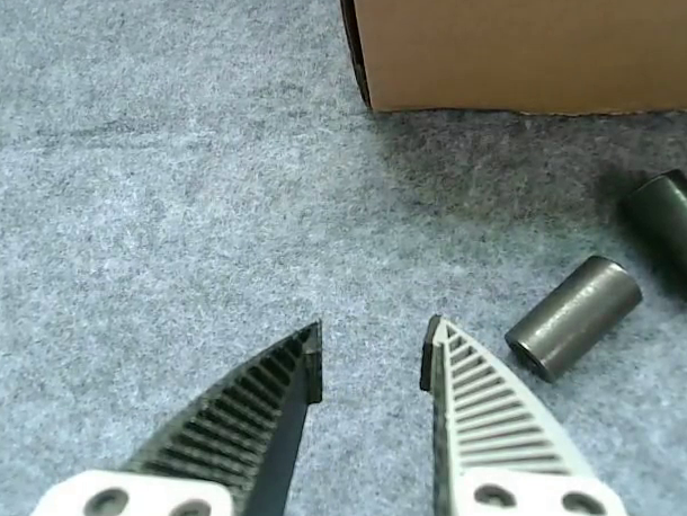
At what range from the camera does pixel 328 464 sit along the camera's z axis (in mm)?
135

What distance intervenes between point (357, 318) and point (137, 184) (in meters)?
0.082

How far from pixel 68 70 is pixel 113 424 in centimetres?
11.9

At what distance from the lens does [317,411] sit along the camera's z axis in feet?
0.455

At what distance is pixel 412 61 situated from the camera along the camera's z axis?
12.9cm

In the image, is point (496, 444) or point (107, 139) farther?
point (107, 139)

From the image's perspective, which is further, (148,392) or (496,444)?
(148,392)

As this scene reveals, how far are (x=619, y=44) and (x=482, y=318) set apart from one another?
7.4 cm

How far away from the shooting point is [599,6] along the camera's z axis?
108 mm

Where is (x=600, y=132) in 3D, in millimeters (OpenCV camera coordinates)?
(74, -36, 149)

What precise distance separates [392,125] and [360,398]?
8.1 centimetres

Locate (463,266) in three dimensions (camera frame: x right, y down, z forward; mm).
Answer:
(34, 2, 145)

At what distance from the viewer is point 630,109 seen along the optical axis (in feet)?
0.480

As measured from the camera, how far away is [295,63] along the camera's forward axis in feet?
0.543

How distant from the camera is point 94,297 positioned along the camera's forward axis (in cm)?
15.2

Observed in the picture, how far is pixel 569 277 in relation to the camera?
13.3 centimetres

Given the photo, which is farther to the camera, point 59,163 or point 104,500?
point 59,163

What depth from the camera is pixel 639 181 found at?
14.5 centimetres

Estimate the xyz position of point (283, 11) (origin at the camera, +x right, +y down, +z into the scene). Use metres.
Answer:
(-0.020, -0.082, 0.171)

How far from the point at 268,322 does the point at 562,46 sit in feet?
0.337

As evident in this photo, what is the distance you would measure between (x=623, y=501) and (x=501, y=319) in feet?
0.171

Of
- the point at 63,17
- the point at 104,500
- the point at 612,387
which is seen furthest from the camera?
the point at 63,17

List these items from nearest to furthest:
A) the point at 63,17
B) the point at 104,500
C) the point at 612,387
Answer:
the point at 104,500, the point at 612,387, the point at 63,17
